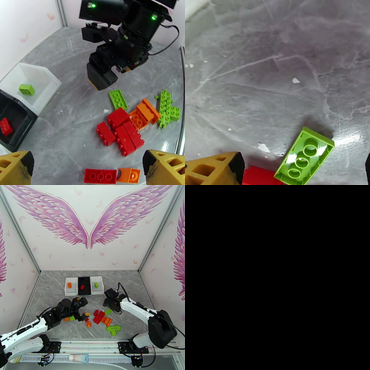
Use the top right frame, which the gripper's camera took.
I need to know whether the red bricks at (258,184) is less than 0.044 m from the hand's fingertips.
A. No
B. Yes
A.
